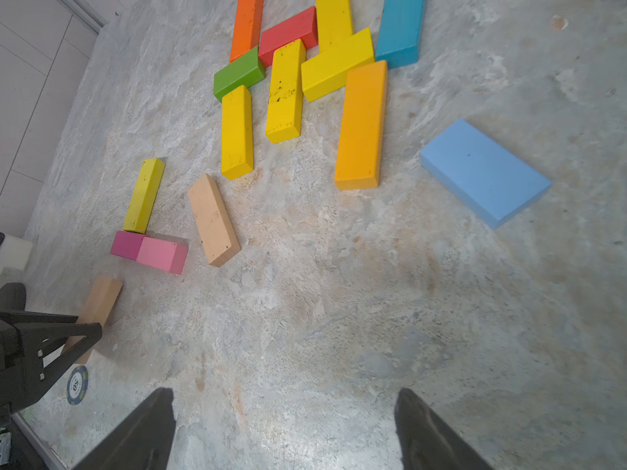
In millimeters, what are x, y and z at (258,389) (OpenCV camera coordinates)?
(-43, 110, 192)

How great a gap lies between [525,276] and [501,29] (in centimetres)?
15.6

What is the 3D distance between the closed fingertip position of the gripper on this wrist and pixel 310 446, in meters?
0.107

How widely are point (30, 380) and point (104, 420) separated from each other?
3.27 inches

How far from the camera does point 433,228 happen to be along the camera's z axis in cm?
18.0

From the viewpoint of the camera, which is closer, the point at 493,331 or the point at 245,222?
the point at 493,331

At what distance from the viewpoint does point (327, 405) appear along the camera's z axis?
171mm

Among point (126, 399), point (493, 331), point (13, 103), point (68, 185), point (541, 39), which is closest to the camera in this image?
point (493, 331)

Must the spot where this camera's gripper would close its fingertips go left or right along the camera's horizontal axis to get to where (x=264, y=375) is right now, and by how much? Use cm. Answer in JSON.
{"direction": "left", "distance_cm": 2.7}

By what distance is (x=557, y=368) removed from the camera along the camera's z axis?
0.140 metres

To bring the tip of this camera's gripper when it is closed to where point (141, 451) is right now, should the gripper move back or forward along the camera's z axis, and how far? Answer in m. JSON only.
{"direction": "back", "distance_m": 0.026}

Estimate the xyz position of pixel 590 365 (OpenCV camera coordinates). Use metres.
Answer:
(0.126, 0.057, 0.137)

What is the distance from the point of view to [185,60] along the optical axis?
14.83 inches

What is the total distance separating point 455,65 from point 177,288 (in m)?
0.294

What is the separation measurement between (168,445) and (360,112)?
21.6cm

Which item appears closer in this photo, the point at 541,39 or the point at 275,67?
the point at 541,39

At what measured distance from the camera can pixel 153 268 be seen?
27.8 centimetres

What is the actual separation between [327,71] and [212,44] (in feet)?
0.731

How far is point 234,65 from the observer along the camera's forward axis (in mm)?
292

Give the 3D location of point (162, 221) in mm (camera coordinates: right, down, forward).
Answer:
(-181, -15, 295)

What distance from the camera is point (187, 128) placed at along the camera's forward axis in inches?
12.88

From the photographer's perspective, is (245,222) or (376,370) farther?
(245,222)

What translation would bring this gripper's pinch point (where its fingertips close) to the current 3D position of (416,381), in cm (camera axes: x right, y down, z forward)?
(7.0, 2.4, 6.6)

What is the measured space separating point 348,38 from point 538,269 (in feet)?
0.682

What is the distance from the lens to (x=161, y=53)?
41.9 cm

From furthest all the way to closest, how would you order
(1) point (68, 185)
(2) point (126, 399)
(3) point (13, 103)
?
(3) point (13, 103) > (1) point (68, 185) > (2) point (126, 399)

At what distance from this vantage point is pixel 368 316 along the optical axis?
7.03 inches
